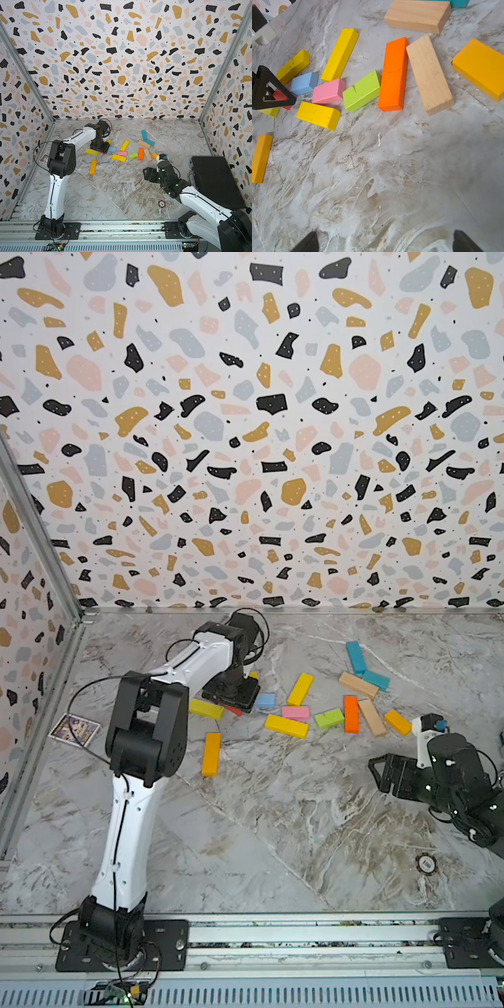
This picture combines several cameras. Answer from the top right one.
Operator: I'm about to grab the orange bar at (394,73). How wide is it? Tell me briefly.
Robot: That'd be about 1.2 inches.
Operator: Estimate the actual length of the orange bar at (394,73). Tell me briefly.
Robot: 3.6 inches end to end.
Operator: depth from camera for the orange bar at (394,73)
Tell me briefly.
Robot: The camera is 8.1 inches from the orange bar at (394,73).
